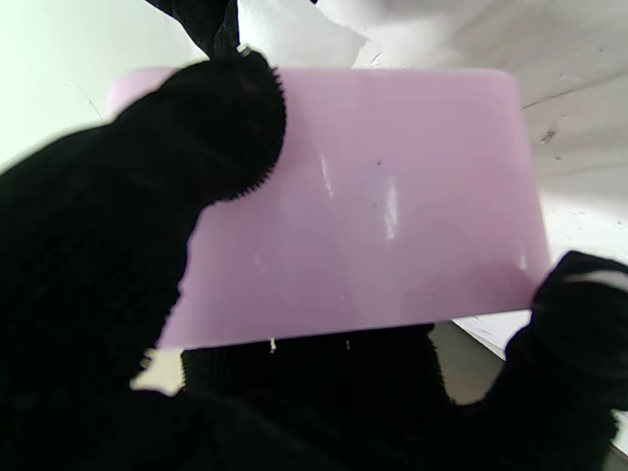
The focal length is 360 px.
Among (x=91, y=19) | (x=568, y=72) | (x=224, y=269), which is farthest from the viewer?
(x=91, y=19)

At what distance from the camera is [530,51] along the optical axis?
15.9 centimetres

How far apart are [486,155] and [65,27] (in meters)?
0.67

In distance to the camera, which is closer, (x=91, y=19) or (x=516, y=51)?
(x=516, y=51)

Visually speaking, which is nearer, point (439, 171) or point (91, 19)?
point (439, 171)

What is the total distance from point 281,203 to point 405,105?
42 millimetres

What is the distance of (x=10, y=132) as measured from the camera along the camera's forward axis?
57.4cm

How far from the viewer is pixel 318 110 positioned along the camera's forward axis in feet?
0.30

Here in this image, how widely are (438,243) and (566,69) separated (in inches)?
4.65

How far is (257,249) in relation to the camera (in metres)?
0.09

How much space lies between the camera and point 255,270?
9.1 cm

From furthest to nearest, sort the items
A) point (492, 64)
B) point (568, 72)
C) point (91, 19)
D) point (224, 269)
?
point (91, 19) → point (492, 64) → point (568, 72) → point (224, 269)

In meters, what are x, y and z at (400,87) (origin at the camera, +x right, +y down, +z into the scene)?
(0.023, -0.040, 0.096)

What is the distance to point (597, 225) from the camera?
0.18 meters

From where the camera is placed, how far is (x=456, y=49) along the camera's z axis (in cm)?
19.0

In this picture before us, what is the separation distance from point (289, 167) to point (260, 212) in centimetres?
1.4

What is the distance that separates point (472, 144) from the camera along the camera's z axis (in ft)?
0.32

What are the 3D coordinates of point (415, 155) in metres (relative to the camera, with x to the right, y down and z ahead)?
(0.027, -0.021, 0.095)

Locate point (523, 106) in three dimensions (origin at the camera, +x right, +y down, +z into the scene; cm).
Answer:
(10.4, -6.4, 17.6)

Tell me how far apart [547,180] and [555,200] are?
0.01m

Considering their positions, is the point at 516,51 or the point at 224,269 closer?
the point at 224,269

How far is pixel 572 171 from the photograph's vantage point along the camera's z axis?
0.18m
